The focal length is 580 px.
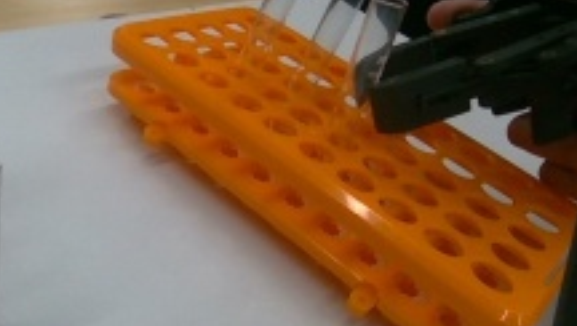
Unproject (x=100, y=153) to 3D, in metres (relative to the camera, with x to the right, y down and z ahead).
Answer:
(-0.100, -0.005, 0.299)

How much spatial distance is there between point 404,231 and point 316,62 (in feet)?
0.403

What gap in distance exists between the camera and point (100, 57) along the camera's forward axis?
1.252 feet

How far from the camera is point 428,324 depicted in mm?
243

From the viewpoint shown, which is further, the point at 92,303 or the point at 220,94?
the point at 220,94

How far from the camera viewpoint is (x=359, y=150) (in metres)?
0.285

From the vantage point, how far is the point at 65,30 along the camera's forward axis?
39.5cm

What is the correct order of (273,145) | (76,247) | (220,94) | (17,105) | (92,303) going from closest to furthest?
(92,303) → (76,247) → (273,145) → (220,94) → (17,105)

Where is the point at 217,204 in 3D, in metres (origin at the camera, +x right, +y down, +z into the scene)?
(-0.037, 0.021, 0.297)

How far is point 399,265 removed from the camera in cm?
24.0

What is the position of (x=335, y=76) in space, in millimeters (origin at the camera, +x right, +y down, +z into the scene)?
(26, -50, 352)

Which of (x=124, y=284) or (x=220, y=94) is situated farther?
(x=220, y=94)

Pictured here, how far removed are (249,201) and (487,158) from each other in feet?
0.435

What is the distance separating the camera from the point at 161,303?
0.232 m

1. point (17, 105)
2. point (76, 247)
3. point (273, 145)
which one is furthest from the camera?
point (17, 105)

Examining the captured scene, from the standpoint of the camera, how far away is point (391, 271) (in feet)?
0.849

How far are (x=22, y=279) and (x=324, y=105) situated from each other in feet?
0.587

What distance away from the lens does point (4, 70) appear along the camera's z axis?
331mm

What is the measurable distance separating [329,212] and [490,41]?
117 mm

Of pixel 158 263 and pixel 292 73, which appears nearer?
pixel 158 263

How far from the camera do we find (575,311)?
0.093 metres

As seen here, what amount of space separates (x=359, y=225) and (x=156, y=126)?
0.123 metres

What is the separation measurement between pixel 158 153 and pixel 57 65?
102mm
